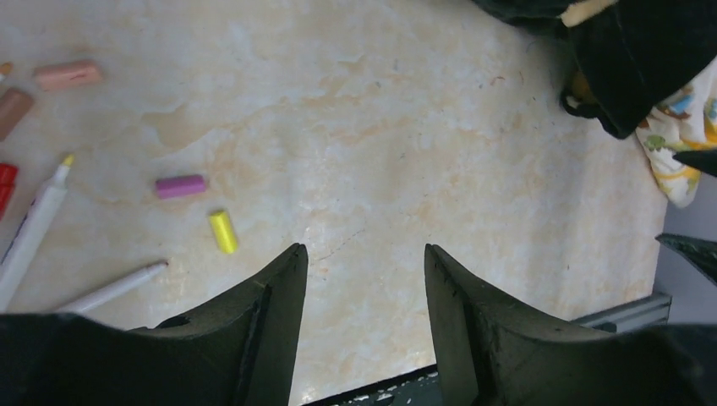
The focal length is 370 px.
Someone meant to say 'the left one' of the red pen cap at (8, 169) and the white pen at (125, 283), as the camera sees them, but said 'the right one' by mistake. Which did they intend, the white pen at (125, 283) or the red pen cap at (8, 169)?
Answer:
The red pen cap.
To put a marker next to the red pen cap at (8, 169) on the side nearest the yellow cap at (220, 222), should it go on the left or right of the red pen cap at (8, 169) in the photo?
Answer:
Right.
